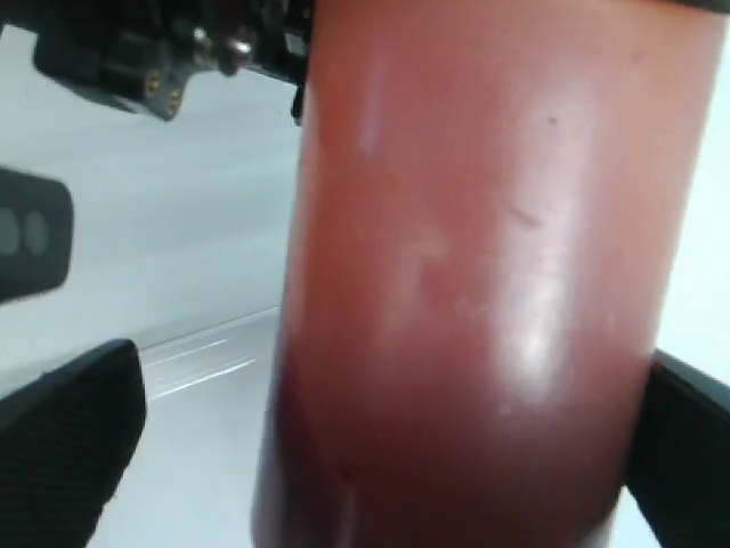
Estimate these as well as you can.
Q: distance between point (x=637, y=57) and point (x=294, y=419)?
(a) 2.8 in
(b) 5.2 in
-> (a)
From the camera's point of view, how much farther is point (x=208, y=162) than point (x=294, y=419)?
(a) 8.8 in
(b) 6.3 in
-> (b)
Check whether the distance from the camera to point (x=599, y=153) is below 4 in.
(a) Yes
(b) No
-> (a)
